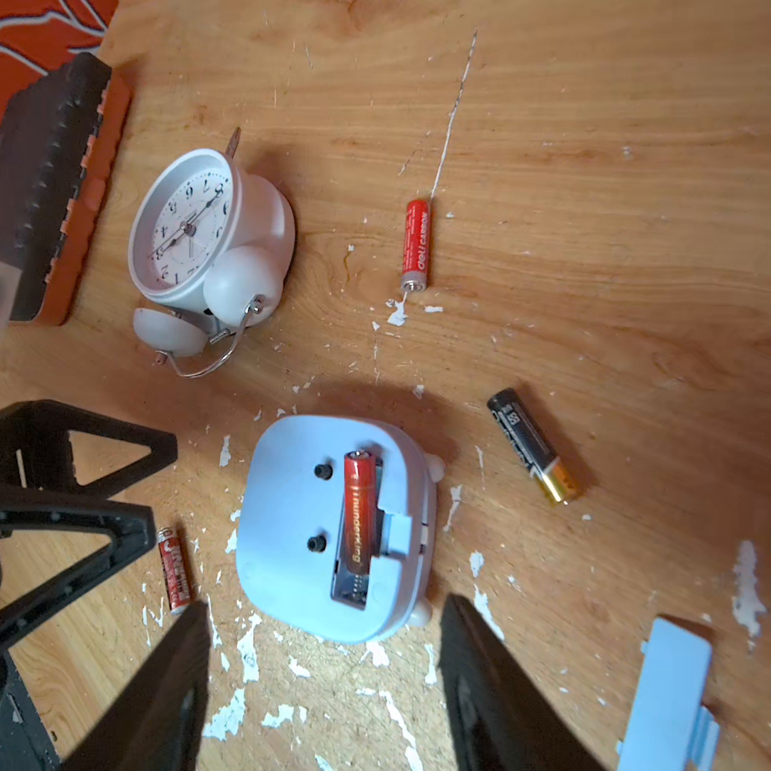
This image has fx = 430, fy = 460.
(1) Along the gripper's forward direction, how far do the fingertips have left to the black-and-gold battery @ (507, 408)? In centimetres, please.
Solution: 10.2cm
(2) Which direction, left or right, aligns the end effector with the black-and-gold battery @ (507, 408)?
Solution: right
(3) To grab the red battery @ (417, 210), do I steer left or right?
Solution: right
(4) Which way should you move, and how far in each direction, so you point directly at the white clock? In centimetres, please.
Solution: left 7.8cm, up 3.8cm
(5) Along the approach direction, how far is the red battery @ (417, 210) past the fingertips? In centimetres, please.
Solution: 19.1cm
